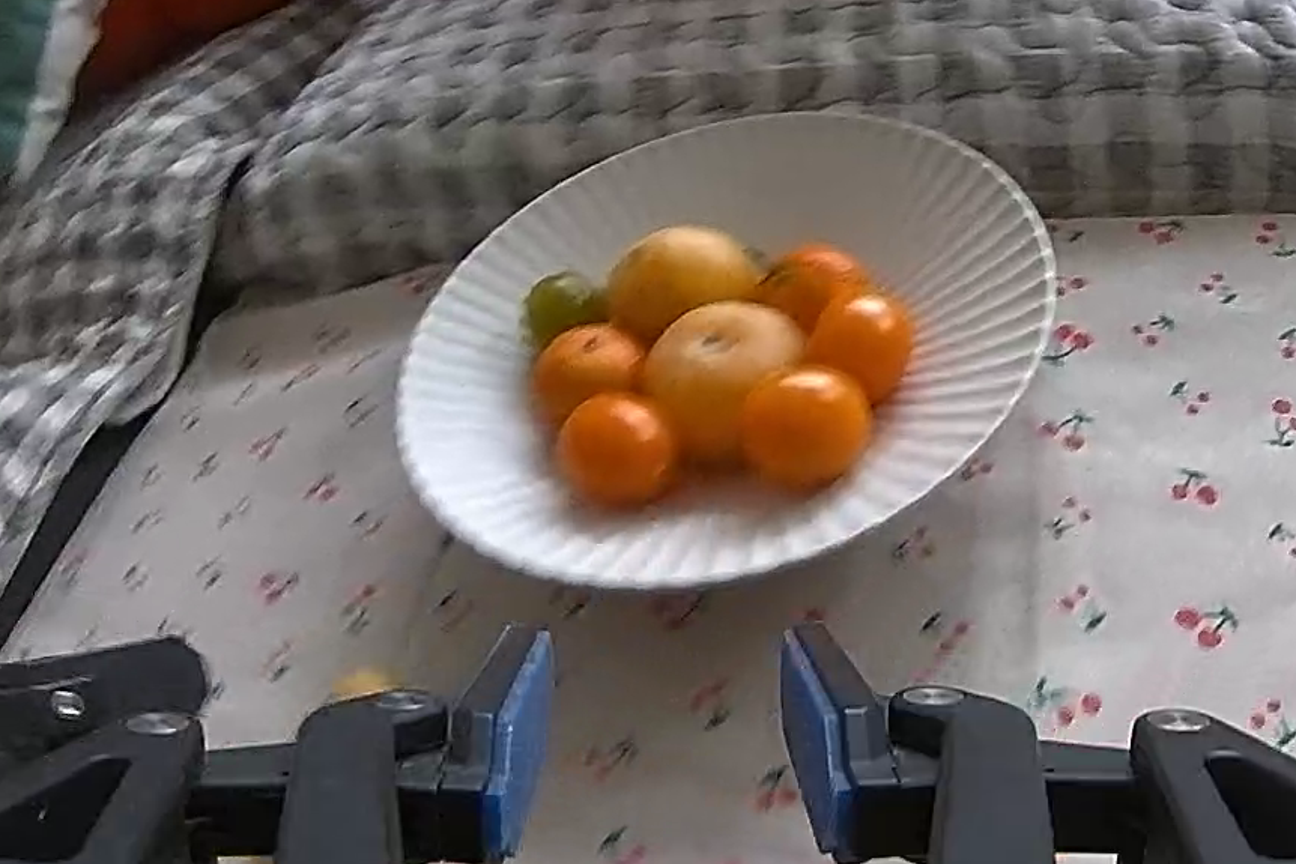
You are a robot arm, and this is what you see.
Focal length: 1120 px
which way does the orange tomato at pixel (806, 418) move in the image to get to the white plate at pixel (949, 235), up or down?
up
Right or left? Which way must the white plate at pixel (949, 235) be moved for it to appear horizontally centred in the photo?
left
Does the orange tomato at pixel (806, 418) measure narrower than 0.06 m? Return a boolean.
true
